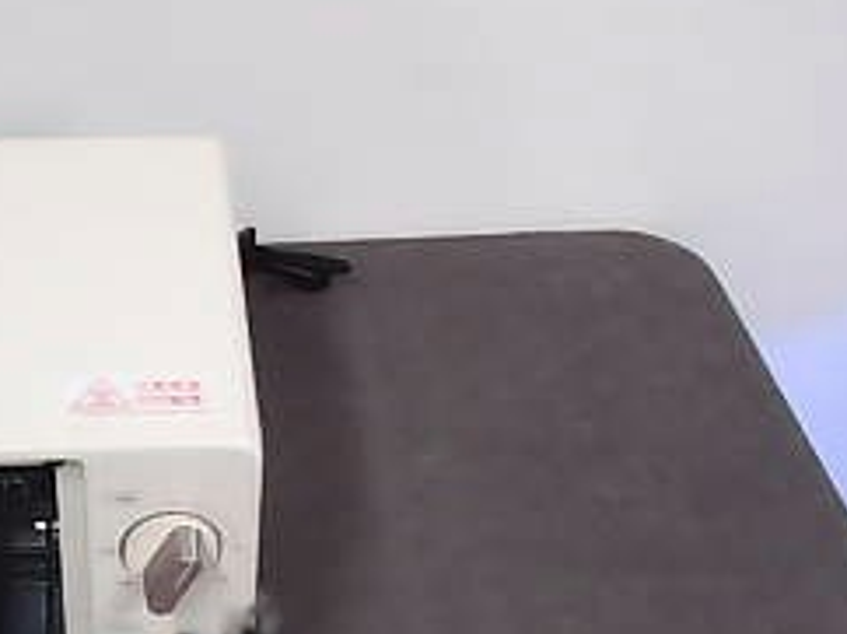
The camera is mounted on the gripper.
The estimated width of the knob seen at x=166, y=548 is 3.1 cm.
